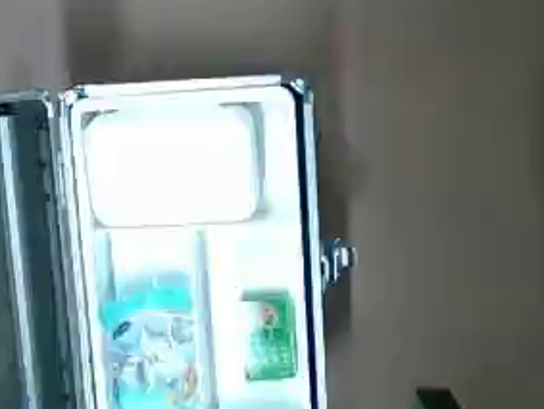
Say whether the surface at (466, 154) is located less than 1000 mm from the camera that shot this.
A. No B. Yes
B
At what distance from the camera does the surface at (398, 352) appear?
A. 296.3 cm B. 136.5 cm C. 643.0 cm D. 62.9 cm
D
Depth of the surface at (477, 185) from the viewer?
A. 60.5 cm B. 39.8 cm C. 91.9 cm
A
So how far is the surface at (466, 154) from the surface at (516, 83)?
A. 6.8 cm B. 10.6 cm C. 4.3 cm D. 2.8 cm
A
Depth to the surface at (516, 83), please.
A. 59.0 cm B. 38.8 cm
A
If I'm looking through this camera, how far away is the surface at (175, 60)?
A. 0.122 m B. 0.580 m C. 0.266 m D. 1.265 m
B
